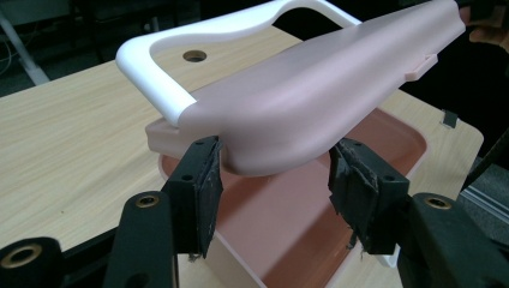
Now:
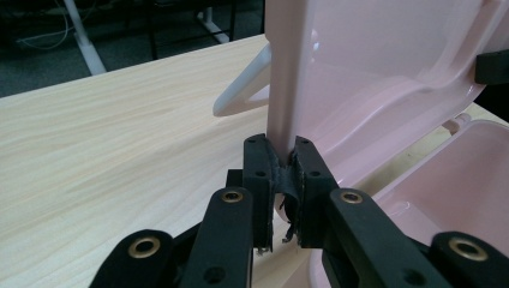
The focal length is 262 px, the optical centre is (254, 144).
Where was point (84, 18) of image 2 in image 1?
[27, 43]
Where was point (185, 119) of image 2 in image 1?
[117, 110]
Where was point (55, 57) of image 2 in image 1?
[1, 84]
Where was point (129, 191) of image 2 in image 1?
[72, 166]
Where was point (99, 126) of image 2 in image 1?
[43, 124]
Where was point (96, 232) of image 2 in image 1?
[48, 197]
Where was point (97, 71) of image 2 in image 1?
hidden
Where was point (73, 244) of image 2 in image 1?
[30, 207]
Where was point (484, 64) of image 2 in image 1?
moved
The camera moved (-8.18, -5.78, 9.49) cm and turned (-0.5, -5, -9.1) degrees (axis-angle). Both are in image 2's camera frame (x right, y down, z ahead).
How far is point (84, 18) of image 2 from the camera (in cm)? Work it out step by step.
Same point in image 1: (27, 43)
Lens distortion: small
Without the rotation = (27, 43) rotated by (0.5, 5, 9.1) degrees = (81, 16)
Disparity in x = 81 − 84 = -3 px, too small to triangulate
Estimated depth ≈ 156.3 cm
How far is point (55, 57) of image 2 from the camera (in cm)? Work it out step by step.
Same point in image 1: (1, 84)
Lens distortion: small
Without the rotation = (1, 84) rotated by (0.5, 5, 9.1) degrees = (53, 51)
Disparity in y = 51 − 57 = -6 px, too small to triangulate
Estimated depth ≈ 136.0 cm
